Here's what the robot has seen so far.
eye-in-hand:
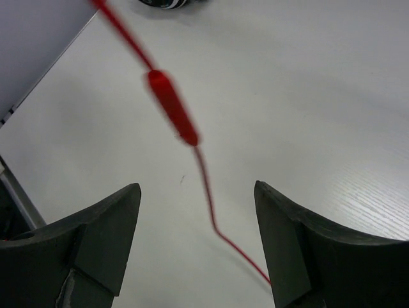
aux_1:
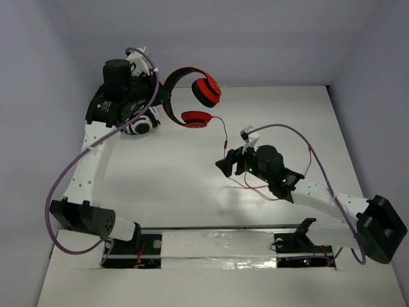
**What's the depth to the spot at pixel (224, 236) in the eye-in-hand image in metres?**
Roughly 0.288 meters.

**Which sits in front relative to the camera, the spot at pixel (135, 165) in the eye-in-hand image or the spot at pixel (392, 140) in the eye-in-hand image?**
Should be the spot at pixel (392, 140) in the eye-in-hand image.

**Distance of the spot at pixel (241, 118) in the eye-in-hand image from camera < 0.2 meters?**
No

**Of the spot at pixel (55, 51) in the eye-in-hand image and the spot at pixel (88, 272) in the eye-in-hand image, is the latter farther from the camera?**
No

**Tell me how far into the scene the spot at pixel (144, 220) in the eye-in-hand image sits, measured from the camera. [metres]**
Approximately 0.332 meters.

